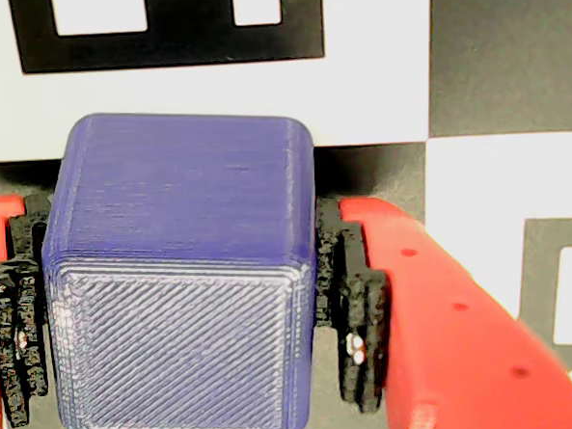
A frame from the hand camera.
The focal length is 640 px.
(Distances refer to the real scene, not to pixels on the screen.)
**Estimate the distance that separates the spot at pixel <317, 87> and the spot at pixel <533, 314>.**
7.5 centimetres

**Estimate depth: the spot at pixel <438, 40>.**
11.9 centimetres

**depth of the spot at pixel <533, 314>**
14.5 centimetres

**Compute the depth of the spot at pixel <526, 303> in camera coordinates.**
14.4 centimetres

